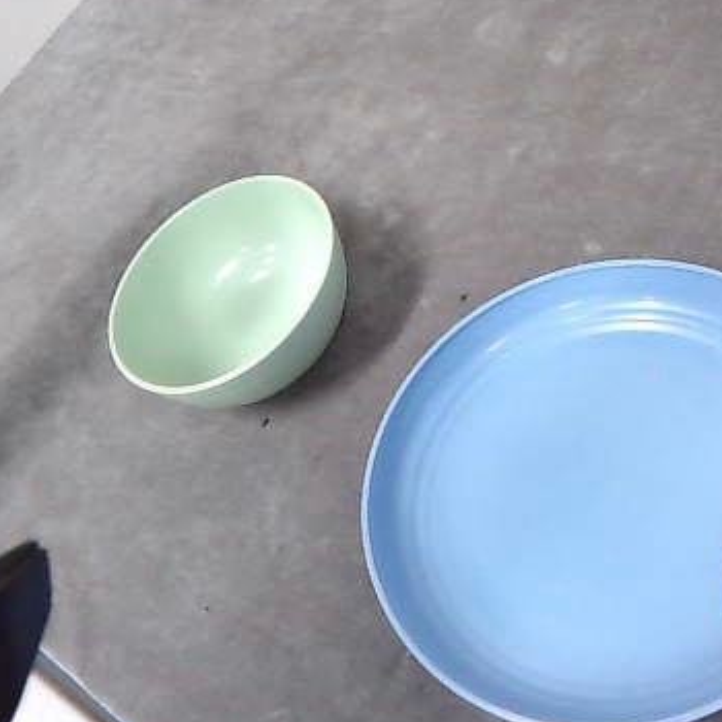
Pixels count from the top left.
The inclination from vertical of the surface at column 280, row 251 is 43 deg.
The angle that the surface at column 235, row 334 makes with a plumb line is 90 deg.
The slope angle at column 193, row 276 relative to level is 54 deg.
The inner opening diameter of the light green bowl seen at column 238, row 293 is 13.4 centimetres.
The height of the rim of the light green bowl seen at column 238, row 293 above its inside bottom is 5.0 centimetres.
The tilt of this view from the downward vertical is 42 deg.
